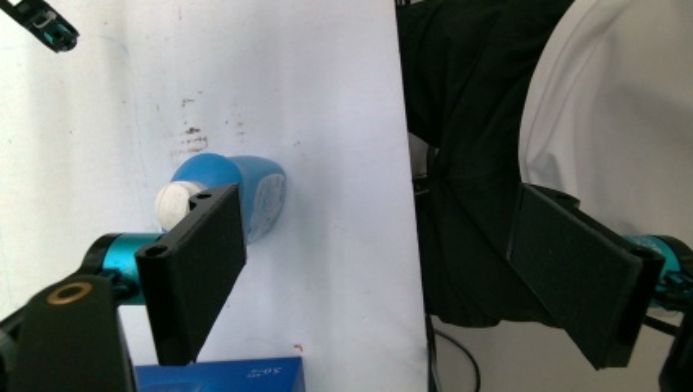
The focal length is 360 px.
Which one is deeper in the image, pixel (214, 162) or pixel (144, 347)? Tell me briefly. Pixel (144, 347) lies farther out.
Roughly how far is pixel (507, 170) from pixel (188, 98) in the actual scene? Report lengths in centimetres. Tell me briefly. About 36.6 cm.
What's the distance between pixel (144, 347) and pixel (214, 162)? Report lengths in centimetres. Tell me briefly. That's roughly 30.2 cm.
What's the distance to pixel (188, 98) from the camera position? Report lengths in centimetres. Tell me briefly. It's about 39.6 cm away.
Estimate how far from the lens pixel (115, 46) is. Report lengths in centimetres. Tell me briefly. It's roughly 39.6 cm from the lens.
